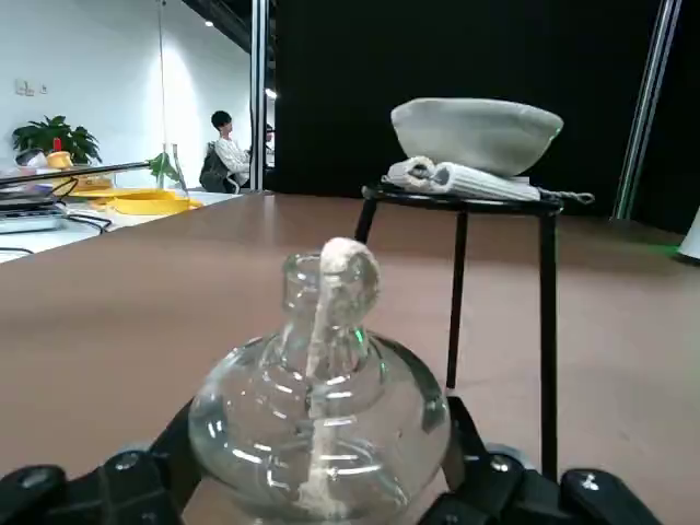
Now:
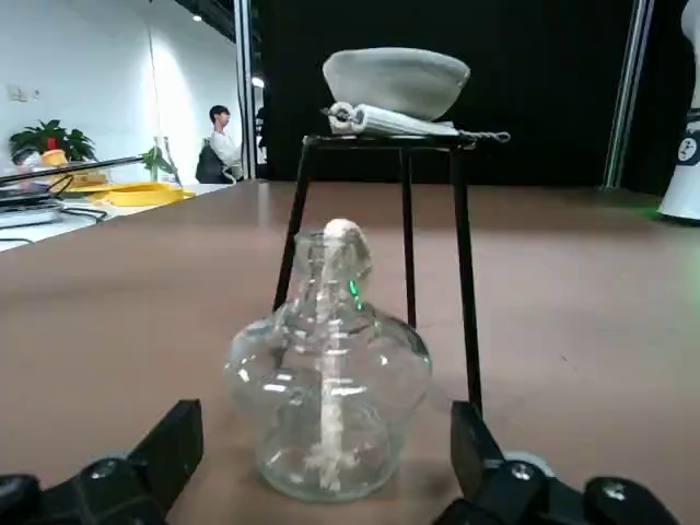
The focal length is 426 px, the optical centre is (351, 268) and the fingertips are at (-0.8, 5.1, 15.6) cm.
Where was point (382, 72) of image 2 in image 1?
[469, 126]
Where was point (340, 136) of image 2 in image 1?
[411, 194]
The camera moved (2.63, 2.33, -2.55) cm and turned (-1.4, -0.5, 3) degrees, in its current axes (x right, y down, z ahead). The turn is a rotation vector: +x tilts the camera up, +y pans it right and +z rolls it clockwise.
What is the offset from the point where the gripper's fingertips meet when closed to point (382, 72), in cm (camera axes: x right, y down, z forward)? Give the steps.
In image 1: (469, 126)
Lens distortion: small
Corrected for the turn = (469, 126) rotated by (1.4, 0.5, -3) degrees = (466, 108)
Parallax in x = 466 - 382 = 84 px
Pixels from centre = 466 - 351 = 115 px
Depth = (focal length * move right - pixels from centre * move ahead) / parallax = (426 * 2.63 - 115 * (-2.55)) / 84 = (1120.38 - (-293.25)) / 84 = 1413.63 / 84 = 16.8 cm
Right of the camera = (x - centre x) * depth / focal length = (382 - 351) * 16.8 / 426 = 1.2 cm
Down from the camera = (y - centre y) * depth / focal length = (72 - 268) * 16.8 / 426 = -7.7 cm
Offset = (right, down, depth) - fingertips = (1.2, -7.7, 16.8) - (-0.8, 5.1, 15.6) = (2.0, -12.8, 1.2) cm
Between the fingers? no
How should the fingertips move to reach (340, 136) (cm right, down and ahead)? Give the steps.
In image 1: (411, 194)
Lens distortion: small
Corrected for the turn = (411, 194) rotated by (1.4, 0.5, -3) degrees = (411, 180)
Parallax in x = 411 - 340 = 71 px
Pixels from centre = 411 - 351 = 60 px
Depth = (focal length * move right - pixels from centre * move ahead) / parallax = (426 * 2.63 - 60 * (-2.55)) / 71 = (1120.38 - (-153)) / 71 = 1273.38 / 71 = 17.9 cm
Right of the camera = (x - centre x) * depth / focal length = (340 - 351) * 17.9 / 426 = -0.5 cm
Down from the camera = (y - centre y) * depth / focal length = (136 - 268) * 17.9 / 426 = -5.5 cm
Offset = (right, down, depth) - fingertips = (-0.5, -5.5, 17.9) - (-0.8, 5.1, 15.6) = (0.3, -10.6, 2.3) cm
Between the fingers? no
